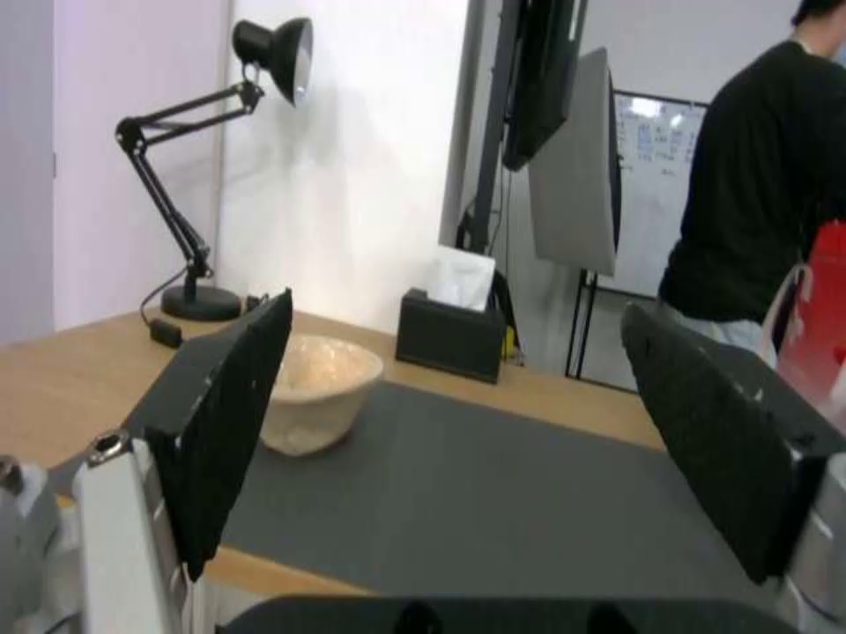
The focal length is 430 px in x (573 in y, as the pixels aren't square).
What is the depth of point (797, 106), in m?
1.108
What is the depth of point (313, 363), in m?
0.572
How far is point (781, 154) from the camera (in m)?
1.141
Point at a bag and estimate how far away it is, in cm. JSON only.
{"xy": [812, 355], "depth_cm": 44.8}
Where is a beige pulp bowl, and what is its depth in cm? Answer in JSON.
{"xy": [309, 394], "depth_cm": 42.3}
